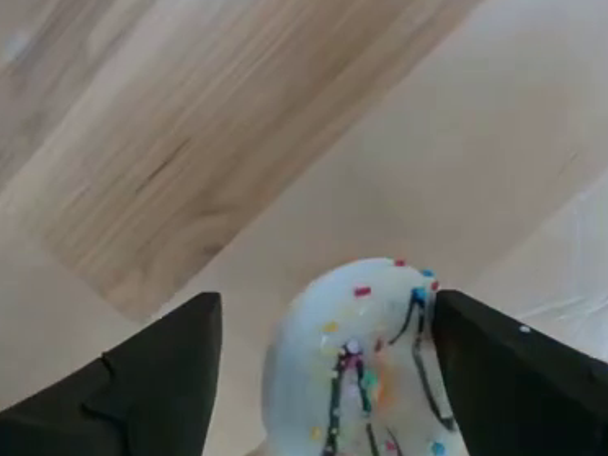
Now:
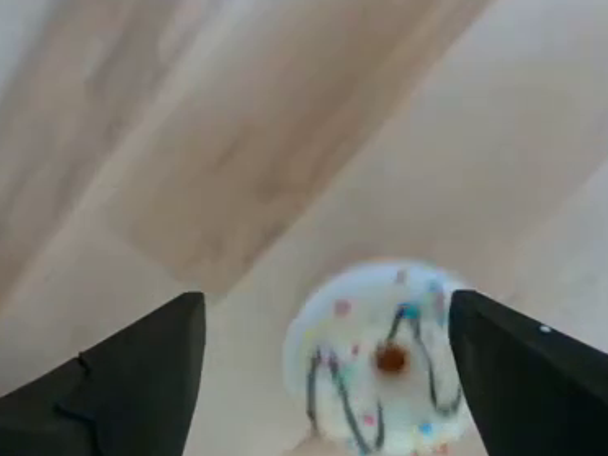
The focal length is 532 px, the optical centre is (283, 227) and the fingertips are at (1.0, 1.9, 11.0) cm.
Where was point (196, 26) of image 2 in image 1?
[135, 18]
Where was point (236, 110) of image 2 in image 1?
[179, 108]
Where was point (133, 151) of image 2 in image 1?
[58, 149]
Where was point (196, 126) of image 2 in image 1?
[132, 125]
